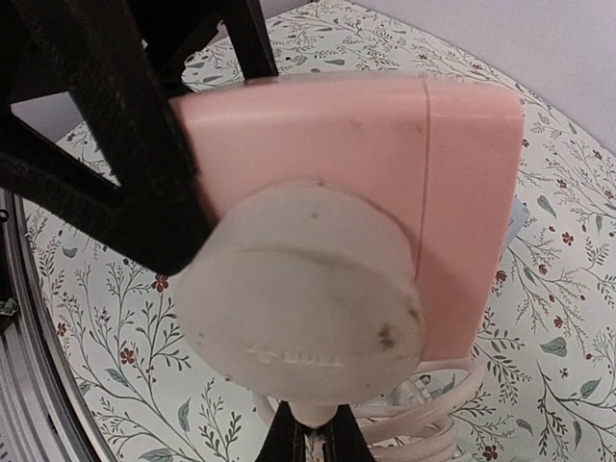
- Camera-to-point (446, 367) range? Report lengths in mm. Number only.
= 229
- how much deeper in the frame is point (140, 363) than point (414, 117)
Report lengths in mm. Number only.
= 204
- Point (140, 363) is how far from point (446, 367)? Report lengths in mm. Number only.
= 257
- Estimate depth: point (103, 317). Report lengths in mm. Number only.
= 268
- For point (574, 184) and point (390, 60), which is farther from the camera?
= point (390, 60)
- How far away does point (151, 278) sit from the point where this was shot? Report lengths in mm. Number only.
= 287
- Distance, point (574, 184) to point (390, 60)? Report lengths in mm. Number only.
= 319
